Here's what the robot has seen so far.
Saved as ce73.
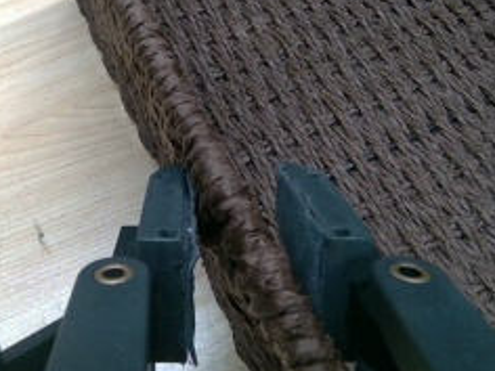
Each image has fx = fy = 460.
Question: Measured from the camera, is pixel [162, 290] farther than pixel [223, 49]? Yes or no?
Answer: No.

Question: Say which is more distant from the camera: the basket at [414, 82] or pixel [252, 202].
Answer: The basket at [414, 82].

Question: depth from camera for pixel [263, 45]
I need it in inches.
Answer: ~9.5 inches.

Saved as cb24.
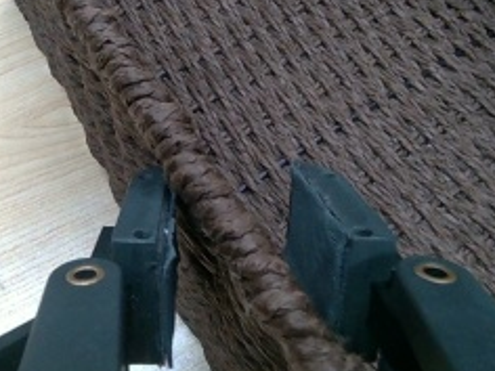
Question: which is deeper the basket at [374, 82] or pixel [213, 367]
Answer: The basket at [374, 82].

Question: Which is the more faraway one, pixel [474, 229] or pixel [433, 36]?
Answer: Pixel [433, 36].

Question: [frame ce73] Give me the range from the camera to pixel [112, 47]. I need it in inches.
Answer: ~7.6 inches.

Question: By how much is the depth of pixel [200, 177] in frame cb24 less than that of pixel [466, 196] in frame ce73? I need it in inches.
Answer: 4.7 inches.

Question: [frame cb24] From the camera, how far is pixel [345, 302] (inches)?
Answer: ~3.2 inches.

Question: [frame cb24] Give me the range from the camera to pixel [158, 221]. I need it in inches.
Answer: ~3.1 inches.

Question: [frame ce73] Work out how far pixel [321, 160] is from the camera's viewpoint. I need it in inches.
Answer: ~8.3 inches.

